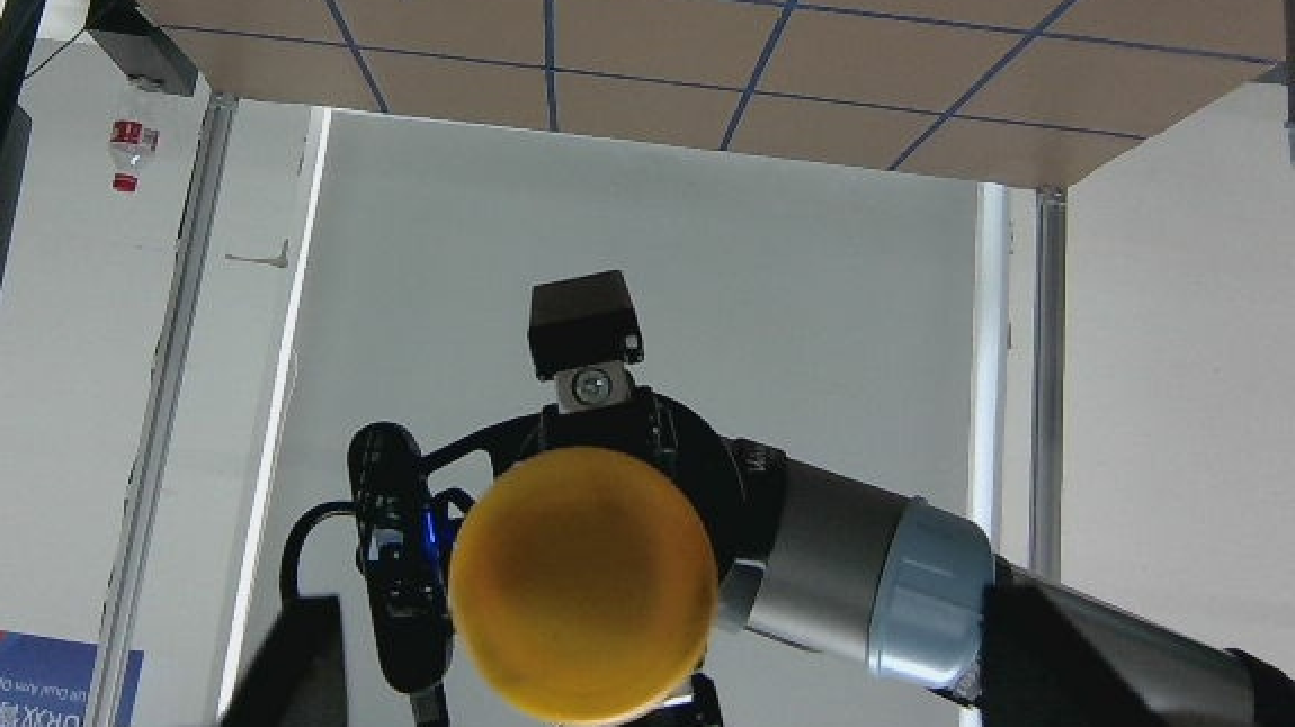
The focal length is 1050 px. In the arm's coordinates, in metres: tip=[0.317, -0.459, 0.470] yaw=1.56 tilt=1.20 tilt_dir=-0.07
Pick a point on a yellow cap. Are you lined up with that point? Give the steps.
Yellow cap: at (579, 586)
Spot straight below the gripper: above the image
Error right in the image ≈ -0.013 m
Error up in the image ≈ -0.078 m
Image right, in the arm's axes = (cos(yaw), sin(yaw)) = (cos(1.56), sin(1.56)) = (0.011, 1.000)
Image up, in the arm's axes = (-sin(yaw), cos(yaw)) = (-1.000, 0.011)
Move = error right × image right + error up × image up = -0.013 × (0.011, 1.000) + (-0.078) × (-1.000, 0.011) = (0.078, -0.014) m
Goal = tip + move = (0.317, -0.459) + (0.078, -0.014) = (0.395, -0.473) m
Distance to move = √(0.078² + (-0.014)²) = 0.079 m
Lined up (within 0.02 m)? 0.079 ≥ 0.02, so no
